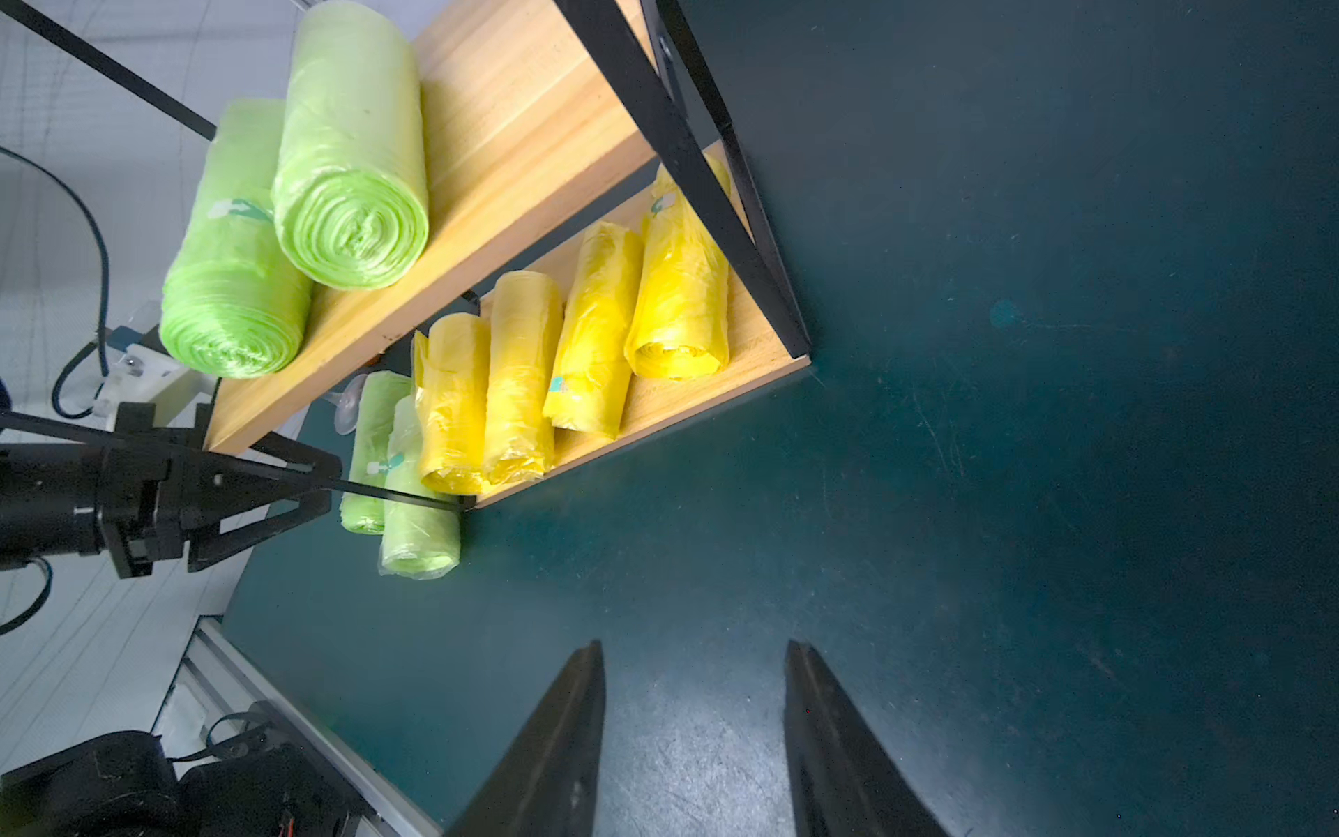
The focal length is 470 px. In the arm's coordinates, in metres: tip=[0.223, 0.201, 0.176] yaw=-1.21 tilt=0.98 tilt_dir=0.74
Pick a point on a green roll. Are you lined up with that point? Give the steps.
Green roll: pixel (351, 184)
Going straight down, the gripper lands at: (844, 655)
Error right in the picture ≈ -0.106 m
Error up in the picture ≈ 0.139 m
Picture right, in the arm's axes = (cos(yaw), sin(yaw)) = (cos(-1.21), sin(-1.21)) = (0.353, -0.936)
Picture up, in the arm's axes = (-sin(yaw), cos(yaw)) = (0.936, 0.353)
Move = error right × picture right + error up × picture up = -0.106 × (0.353, -0.936) + 0.139 × (0.936, 0.353) = (0.093, 0.148) m
New position = tip + move = (0.223, 0.201) + (0.093, 0.148) = (0.316, 0.349) m
Length of the move = √(0.093² + 0.148²) = 0.175 m
Lined up (within 0.02 m)? 0.175 ≥ 0.02, so no
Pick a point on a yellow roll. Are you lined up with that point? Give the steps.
Yellow roll: pixel (453, 350)
Going straight down, the gripper lands at: (844, 655)
Error right in the picture ≈ -0.249 m
Error up in the picture ≈ 0.191 m
Picture right, in the arm's axes = (cos(yaw), sin(yaw)) = (cos(-1.21), sin(-1.21)) = (0.353, -0.936)
Picture up, in the arm's axes = (-sin(yaw), cos(yaw)) = (0.936, 0.353)
Move = error right × picture right + error up × picture up = -0.249 × (0.353, -0.936) + 0.191 × (0.936, 0.353) = (0.091, 0.300) m
New position = tip + move = (0.223, 0.201) + (0.091, 0.300) = (0.314, 0.501) m
Length of the move = √(0.091² + 0.300²) = 0.313 m
Lined up (within 0.02 m)? 0.313 ≥ 0.02, so no
